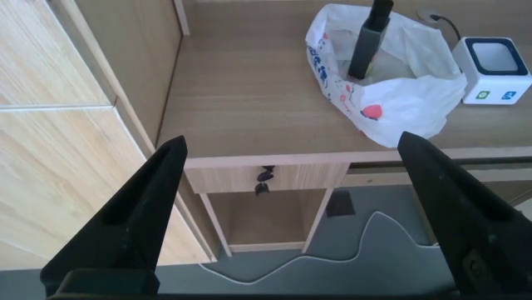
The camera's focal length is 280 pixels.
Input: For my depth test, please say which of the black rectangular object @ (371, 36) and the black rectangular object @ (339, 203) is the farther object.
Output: The black rectangular object @ (339, 203) is further.
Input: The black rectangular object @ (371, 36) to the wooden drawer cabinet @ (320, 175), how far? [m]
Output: It comes to 0.258 m.
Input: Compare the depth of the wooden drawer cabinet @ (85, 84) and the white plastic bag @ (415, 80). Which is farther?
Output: Looks like the white plastic bag.
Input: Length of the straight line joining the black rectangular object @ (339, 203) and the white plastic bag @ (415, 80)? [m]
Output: The distance is about 0.825 m.
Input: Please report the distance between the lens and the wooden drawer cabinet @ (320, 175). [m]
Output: It's about 0.519 m away.
